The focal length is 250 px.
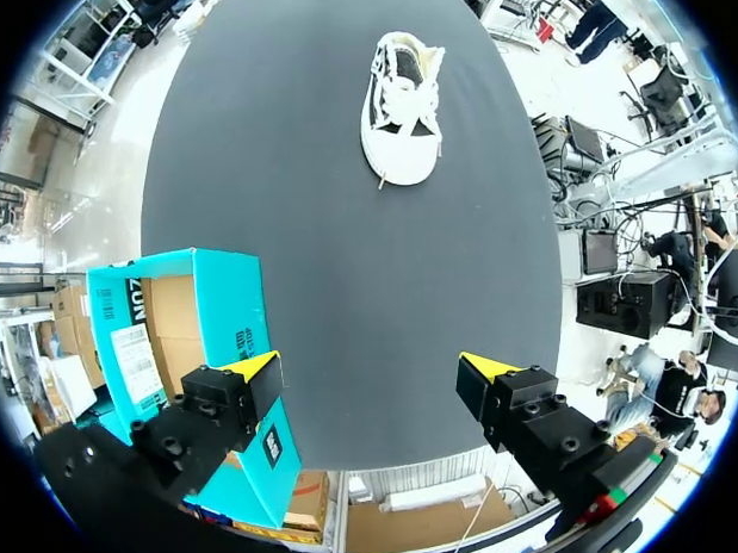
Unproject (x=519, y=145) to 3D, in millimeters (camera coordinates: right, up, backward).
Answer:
(240, 206, -310)

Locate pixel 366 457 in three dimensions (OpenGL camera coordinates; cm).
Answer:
(-0.4, -28.8, -32.6)

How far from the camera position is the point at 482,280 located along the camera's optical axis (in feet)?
1.042

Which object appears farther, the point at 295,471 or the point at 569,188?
the point at 569,188

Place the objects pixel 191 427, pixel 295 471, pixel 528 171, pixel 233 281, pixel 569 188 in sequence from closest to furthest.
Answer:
1. pixel 191 427
2. pixel 233 281
3. pixel 295 471
4. pixel 528 171
5. pixel 569 188

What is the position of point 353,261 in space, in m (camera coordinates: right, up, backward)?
(-0.019, 0.019, -0.314)

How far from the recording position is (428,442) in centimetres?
32.7

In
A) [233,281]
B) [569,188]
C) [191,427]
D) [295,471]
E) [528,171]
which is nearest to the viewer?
[191,427]

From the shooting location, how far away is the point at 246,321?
25.8 centimetres

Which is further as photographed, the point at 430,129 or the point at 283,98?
the point at 283,98

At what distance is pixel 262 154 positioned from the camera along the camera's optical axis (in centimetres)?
30.6

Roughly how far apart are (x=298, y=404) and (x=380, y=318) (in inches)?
6.94

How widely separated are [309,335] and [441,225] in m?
0.224

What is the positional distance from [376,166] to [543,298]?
31.2 cm

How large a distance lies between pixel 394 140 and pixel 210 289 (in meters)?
0.247

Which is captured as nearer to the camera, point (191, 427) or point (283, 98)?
point (191, 427)

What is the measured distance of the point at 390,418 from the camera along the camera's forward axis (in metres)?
0.324

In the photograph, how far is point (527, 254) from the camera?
0.317 meters

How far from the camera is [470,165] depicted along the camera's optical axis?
31.1cm

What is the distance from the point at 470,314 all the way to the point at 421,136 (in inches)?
9.25

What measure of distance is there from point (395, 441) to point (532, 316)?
28.2 cm

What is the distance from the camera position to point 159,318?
12.18 inches

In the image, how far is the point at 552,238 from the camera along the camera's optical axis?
1.040ft
